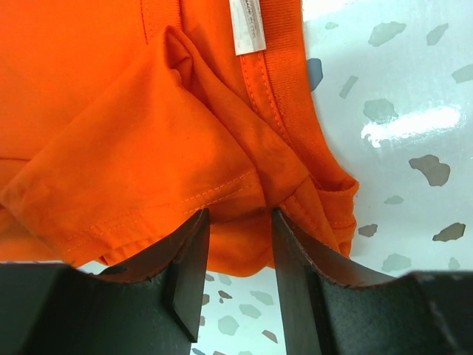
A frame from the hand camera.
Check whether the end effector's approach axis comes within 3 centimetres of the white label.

Nope

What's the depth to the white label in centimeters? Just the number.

11.9

